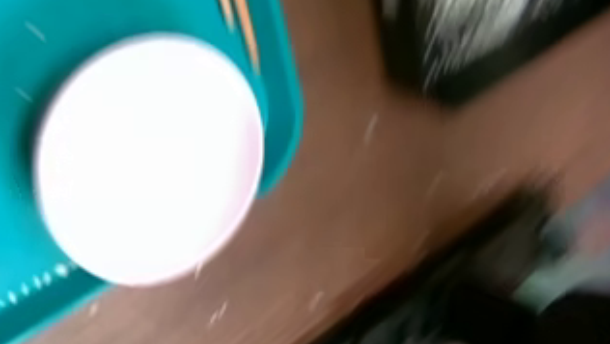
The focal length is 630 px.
Which lies at a shorter distance from the camera: the surface at (338,107) or the surface at (493,269)?
surface at (338,107)
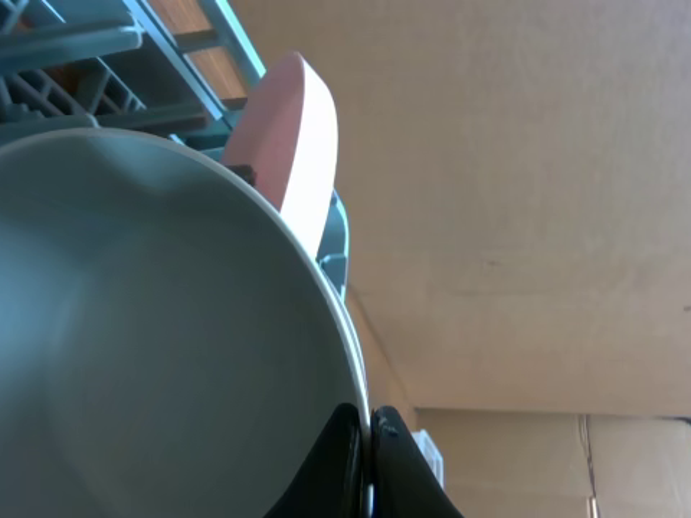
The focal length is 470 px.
Which lies at a shorter distance from the camera: the surface at (533,494) or the surface at (542,356)?
surface at (542,356)
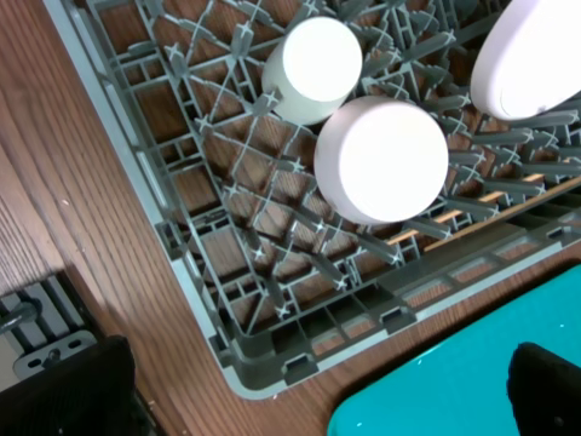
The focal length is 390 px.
Which lies at a shorter distance from the camera: the surface at (471,264) or the surface at (510,336)?
surface at (471,264)
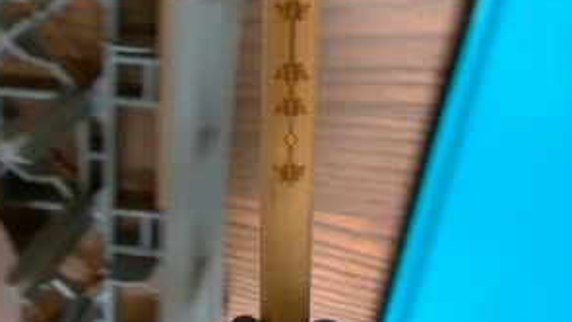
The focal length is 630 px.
Which lies at a shorter distance from the camera: the surface at (57,68) or the surface at (375,282)?
surface at (57,68)
